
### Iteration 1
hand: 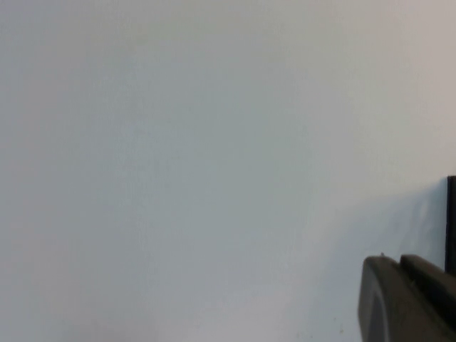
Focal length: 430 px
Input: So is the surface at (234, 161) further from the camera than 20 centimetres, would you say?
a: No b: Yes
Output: b: Yes
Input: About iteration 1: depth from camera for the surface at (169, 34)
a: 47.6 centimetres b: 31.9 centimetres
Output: a: 47.6 centimetres
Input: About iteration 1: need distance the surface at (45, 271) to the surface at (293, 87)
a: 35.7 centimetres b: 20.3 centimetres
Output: a: 35.7 centimetres

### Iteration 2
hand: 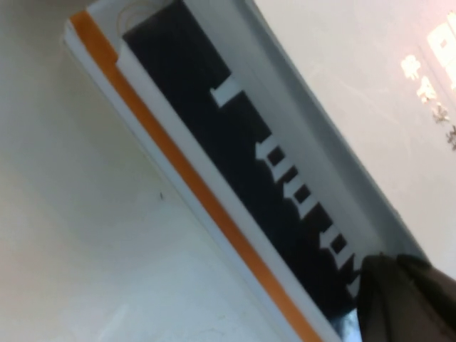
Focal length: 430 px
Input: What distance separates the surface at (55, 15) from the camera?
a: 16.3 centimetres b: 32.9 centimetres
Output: a: 16.3 centimetres
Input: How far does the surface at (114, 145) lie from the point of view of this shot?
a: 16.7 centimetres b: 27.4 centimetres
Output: a: 16.7 centimetres
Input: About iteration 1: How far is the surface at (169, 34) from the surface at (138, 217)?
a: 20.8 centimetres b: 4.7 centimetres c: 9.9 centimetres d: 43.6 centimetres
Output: a: 20.8 centimetres
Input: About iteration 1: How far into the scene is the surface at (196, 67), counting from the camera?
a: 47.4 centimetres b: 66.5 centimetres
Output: a: 47.4 centimetres

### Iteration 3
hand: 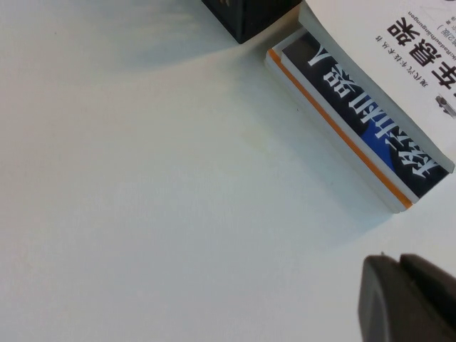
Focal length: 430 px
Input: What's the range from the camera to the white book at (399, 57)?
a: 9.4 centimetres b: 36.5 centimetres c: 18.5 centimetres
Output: b: 36.5 centimetres
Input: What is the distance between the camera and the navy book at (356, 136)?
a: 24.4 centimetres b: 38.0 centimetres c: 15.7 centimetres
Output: b: 38.0 centimetres

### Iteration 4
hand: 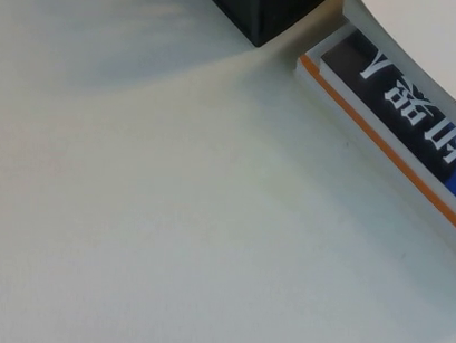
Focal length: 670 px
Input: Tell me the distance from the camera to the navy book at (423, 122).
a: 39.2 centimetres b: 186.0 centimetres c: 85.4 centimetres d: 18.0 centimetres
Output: a: 39.2 centimetres
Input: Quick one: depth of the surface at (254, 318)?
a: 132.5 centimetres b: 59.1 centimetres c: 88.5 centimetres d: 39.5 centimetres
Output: d: 39.5 centimetres
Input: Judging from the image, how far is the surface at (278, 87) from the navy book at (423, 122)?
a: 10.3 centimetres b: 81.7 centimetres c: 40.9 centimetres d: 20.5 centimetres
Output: a: 10.3 centimetres

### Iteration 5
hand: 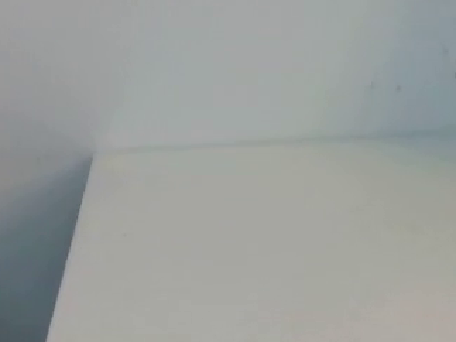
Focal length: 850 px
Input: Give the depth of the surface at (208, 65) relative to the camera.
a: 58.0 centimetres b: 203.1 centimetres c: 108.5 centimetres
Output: a: 58.0 centimetres
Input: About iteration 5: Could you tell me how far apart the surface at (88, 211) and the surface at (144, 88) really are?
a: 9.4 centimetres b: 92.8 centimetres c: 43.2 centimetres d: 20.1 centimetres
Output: a: 9.4 centimetres
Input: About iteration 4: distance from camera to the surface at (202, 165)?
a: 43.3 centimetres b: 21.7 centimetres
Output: a: 43.3 centimetres
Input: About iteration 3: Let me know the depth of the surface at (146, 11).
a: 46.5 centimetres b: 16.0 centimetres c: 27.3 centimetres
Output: a: 46.5 centimetres
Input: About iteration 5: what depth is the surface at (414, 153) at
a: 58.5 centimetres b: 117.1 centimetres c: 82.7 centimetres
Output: a: 58.5 centimetres
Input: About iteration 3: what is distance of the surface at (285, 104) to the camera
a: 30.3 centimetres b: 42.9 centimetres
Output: b: 42.9 centimetres
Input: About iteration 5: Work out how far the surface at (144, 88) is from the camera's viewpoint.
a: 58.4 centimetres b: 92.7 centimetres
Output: a: 58.4 centimetres
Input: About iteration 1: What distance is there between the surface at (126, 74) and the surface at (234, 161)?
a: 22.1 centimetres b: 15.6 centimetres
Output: b: 15.6 centimetres
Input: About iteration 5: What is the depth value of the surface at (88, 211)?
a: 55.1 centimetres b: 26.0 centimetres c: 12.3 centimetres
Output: a: 55.1 centimetres
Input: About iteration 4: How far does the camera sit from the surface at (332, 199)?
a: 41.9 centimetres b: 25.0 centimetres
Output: a: 41.9 centimetres
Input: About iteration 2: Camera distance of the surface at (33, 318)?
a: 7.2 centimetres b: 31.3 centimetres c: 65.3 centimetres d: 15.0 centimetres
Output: d: 15.0 centimetres
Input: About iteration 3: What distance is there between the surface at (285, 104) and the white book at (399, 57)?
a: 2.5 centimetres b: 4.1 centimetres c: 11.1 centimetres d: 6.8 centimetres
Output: c: 11.1 centimetres
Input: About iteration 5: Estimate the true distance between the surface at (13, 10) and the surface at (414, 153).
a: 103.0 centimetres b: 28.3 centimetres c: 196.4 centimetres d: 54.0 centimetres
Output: b: 28.3 centimetres
